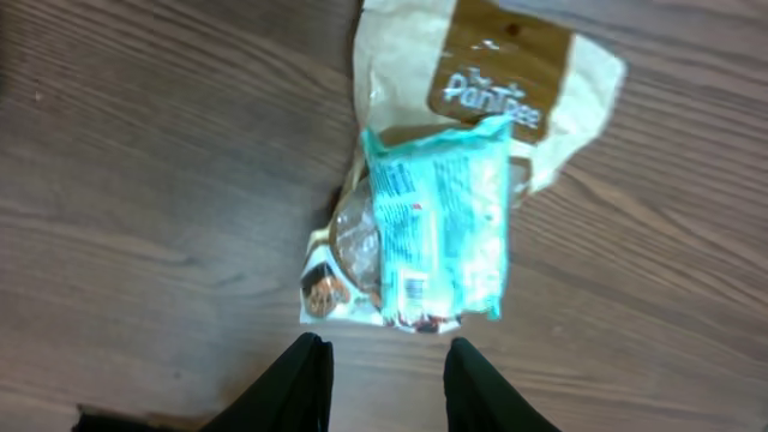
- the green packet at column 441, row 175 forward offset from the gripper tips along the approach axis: 11.9 cm
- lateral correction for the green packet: right
